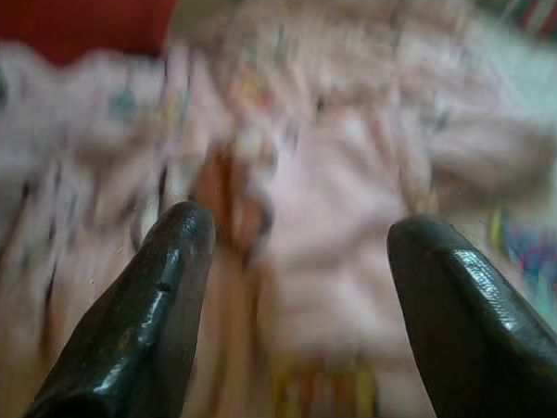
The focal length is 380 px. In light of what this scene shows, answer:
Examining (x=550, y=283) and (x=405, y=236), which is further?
(x=550, y=283)

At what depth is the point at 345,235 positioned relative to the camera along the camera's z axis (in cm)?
30.9

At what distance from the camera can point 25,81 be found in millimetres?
374

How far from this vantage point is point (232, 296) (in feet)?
0.925

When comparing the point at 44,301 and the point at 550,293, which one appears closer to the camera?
the point at 44,301

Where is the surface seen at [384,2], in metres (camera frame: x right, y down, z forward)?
(0.288, -0.566, 1.016)

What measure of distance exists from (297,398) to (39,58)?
509mm

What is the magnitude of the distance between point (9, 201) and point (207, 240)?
297 millimetres

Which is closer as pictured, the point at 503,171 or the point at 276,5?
the point at 503,171

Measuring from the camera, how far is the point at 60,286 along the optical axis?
288mm

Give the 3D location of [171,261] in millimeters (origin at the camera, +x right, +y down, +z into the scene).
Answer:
(-20, 10, 70)

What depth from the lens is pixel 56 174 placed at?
330 mm

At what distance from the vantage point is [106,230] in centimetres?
32.8

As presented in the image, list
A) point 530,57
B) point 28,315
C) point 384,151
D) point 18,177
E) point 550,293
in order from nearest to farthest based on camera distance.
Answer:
point 28,315, point 18,177, point 550,293, point 384,151, point 530,57

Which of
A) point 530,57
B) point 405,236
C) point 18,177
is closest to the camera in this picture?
point 405,236

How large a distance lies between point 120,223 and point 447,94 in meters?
0.600

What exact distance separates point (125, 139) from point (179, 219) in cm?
31.9

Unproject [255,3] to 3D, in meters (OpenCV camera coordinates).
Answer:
(-0.061, -0.526, 0.946)

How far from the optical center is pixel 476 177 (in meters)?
0.450

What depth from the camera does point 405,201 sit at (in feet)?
1.284

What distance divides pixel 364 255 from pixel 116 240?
213mm

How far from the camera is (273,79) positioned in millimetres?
630
